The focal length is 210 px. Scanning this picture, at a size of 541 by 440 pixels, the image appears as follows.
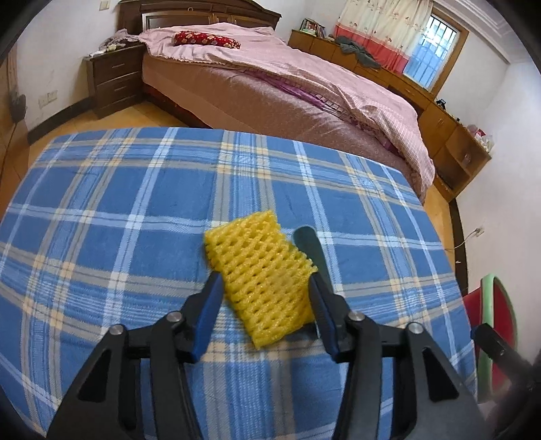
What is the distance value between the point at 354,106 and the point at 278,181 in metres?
0.621

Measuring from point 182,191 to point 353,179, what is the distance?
191 millimetres

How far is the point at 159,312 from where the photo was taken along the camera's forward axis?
103mm

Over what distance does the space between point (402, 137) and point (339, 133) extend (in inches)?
8.90

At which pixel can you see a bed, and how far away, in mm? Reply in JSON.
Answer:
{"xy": [304, 102], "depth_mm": 676}

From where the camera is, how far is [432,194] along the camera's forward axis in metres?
1.652

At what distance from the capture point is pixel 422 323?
13.9 centimetres

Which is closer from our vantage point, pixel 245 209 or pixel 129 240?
pixel 129 240

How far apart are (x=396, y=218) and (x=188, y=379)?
25.5 centimetres

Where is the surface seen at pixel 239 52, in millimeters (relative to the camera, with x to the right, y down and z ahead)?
(-157, -929, 841)

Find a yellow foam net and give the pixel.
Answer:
(260,274)

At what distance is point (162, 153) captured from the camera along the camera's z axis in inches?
7.07

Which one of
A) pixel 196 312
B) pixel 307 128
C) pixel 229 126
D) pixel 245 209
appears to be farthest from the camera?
pixel 229 126

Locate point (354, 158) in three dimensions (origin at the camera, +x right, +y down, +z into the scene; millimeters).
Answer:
(124, -93, 269)

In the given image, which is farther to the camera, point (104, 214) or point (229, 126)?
point (229, 126)

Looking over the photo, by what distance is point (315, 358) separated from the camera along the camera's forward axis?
4.29 inches

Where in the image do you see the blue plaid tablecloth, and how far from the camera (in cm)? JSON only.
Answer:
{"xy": [135, 203], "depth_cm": 14.0}

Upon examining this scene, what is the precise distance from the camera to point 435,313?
149mm

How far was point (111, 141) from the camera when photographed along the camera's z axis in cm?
17.3

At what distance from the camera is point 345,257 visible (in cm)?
16.2
